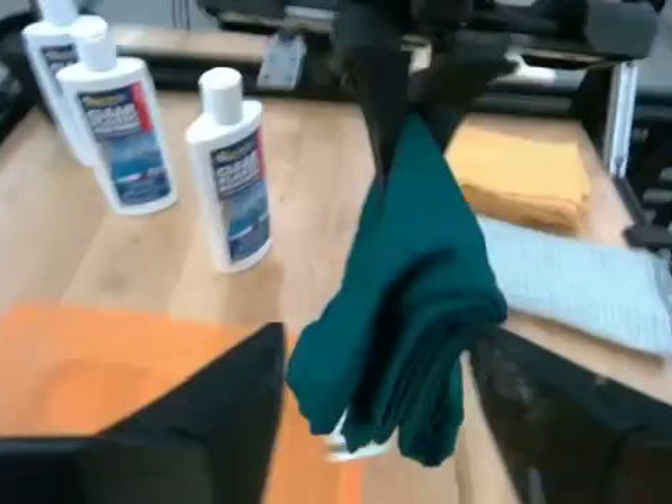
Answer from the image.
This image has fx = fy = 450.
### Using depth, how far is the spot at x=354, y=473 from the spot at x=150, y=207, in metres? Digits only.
0.312

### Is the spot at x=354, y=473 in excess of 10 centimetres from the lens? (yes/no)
yes

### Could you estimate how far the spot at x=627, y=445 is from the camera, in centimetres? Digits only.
5.7

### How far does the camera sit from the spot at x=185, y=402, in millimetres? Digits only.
67

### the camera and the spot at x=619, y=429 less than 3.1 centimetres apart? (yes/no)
no

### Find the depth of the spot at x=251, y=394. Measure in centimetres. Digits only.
7.6

